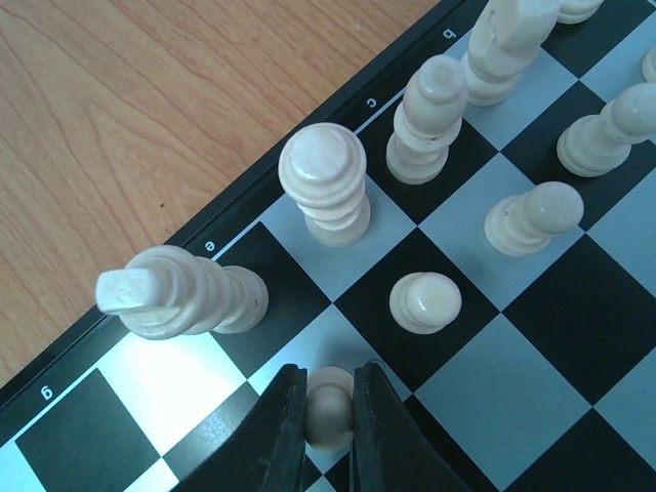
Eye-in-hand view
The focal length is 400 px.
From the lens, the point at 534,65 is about 11.5 cm away.
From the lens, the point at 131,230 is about 13.8 cm away.
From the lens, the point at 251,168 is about 12.0 cm away.
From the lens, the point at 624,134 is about 9.0 cm away.
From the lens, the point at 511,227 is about 9.7 cm away.
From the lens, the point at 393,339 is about 10.7 cm away.
